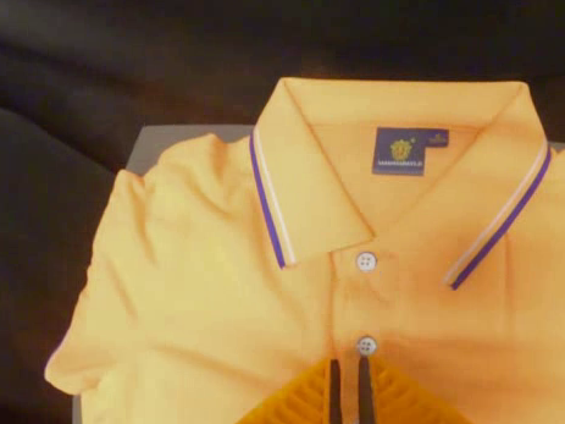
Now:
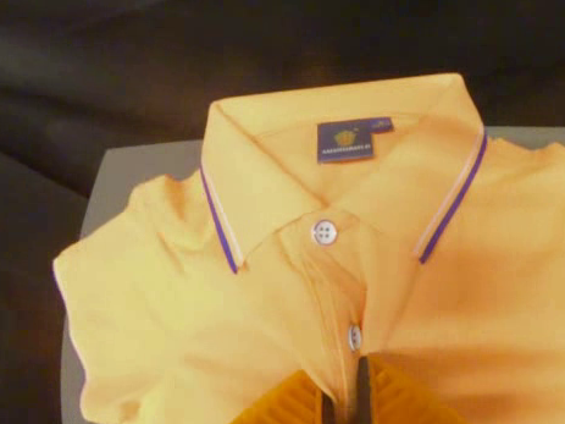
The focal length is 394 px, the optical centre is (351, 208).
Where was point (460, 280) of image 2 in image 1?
[501, 292]
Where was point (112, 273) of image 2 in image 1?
[140, 258]
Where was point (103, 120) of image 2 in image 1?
[133, 91]
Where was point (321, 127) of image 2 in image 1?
[380, 132]
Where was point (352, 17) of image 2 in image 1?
[402, 9]
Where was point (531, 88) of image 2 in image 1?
out of view
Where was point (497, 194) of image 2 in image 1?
[552, 214]
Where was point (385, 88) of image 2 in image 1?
[447, 93]
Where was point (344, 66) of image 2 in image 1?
[388, 58]
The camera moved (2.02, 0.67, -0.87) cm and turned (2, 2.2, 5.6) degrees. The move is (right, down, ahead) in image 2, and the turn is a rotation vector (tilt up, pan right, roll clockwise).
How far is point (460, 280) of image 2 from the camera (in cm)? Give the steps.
Same point in image 1: (501, 292)
Lens distortion: too large to triangulate
Depth by eye ≈ 17.5 cm
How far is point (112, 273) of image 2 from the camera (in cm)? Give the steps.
Same point in image 1: (140, 258)
Lens distortion: too large to triangulate
Depth by eye ≈ 20.9 cm
